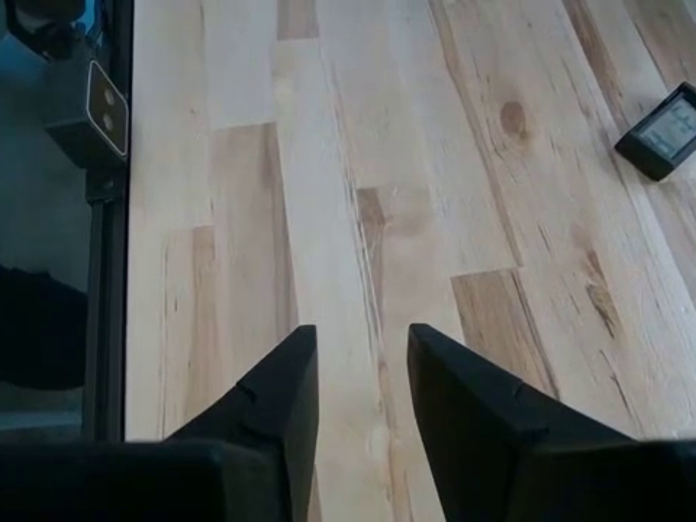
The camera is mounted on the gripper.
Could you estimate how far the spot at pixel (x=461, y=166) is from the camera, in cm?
It's 29.8 cm away.
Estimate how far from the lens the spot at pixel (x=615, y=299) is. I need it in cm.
26.9 cm from the camera.
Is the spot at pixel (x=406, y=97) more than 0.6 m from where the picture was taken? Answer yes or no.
no
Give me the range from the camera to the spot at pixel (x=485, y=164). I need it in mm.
299 mm or so.
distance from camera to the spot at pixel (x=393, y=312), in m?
Looks like 0.262 m.
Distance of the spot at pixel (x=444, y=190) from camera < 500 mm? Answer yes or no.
yes
